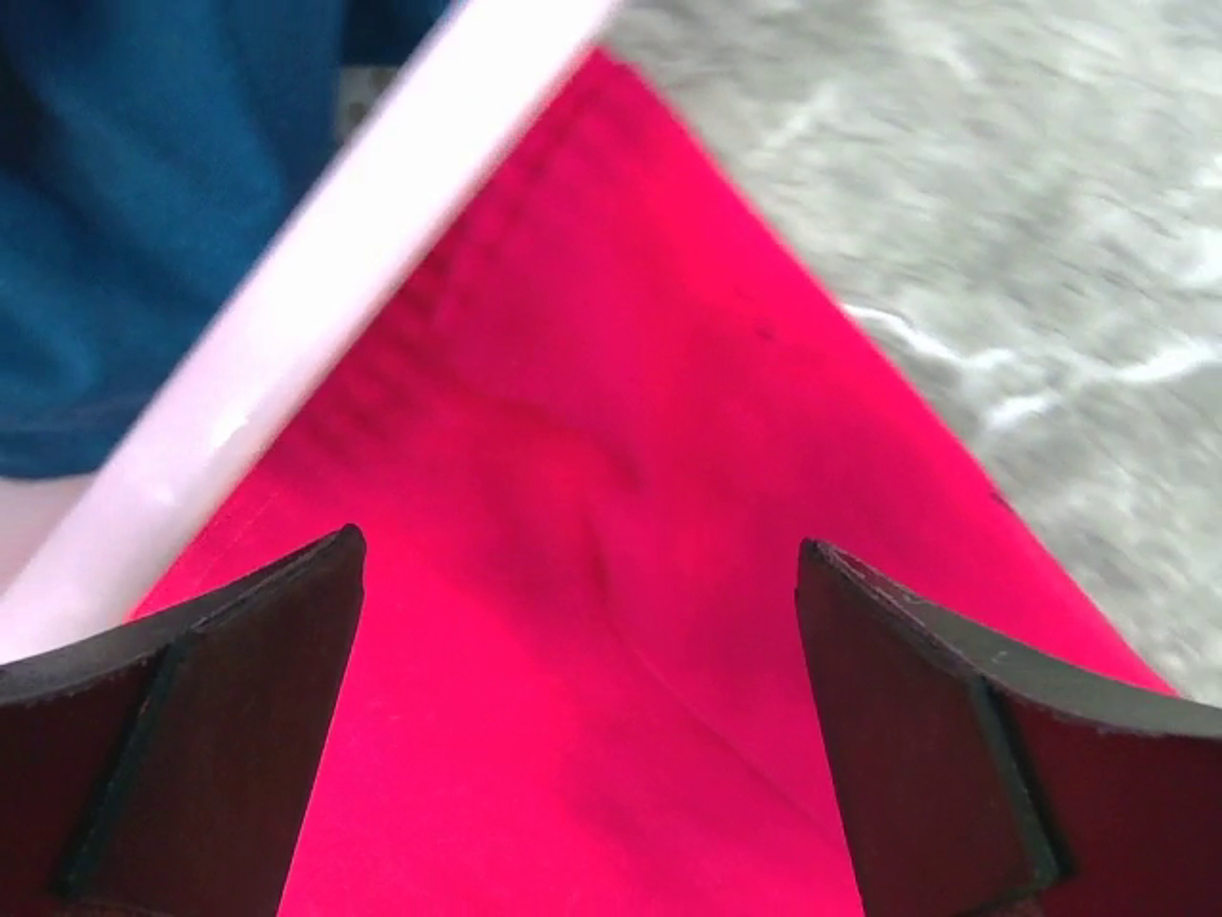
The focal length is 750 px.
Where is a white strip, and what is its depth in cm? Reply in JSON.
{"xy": [472, 86], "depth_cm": 9.3}
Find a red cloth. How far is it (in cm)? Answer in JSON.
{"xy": [587, 438], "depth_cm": 19.5}
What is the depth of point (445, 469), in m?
0.20
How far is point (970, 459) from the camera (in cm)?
20.1
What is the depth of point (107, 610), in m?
0.10
